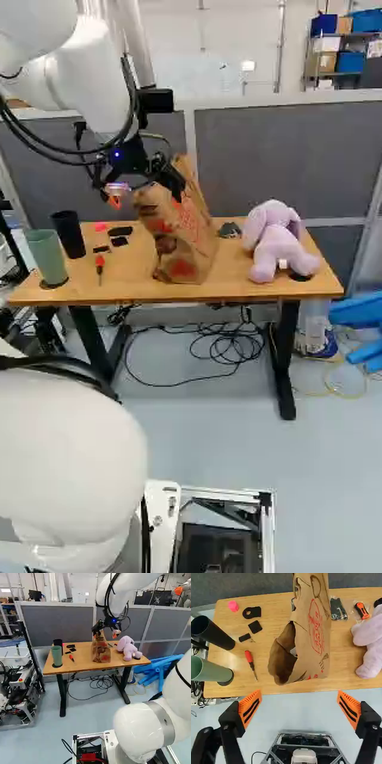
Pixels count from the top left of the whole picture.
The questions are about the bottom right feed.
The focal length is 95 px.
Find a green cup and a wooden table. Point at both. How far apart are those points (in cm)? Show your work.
Green cup: at (206, 670), depth ≈ 34.0 cm
Wooden table: at (343, 661), depth ≈ 48.3 cm
Difference across the image ≈ 56.4 cm
Depth difference = 48.3 - 34.0 = 14.3 cm
Straight-line distance = √(difference across the image² + depth difference²) = √(56.4² + 14.3²) = 58.2 cm
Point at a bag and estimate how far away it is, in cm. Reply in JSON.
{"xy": [315, 639], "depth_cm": 31.5}
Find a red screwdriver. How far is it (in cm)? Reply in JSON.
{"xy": [249, 658], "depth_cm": 48.1}
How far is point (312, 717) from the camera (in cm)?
108.2
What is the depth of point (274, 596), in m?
0.576
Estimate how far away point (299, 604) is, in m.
0.202
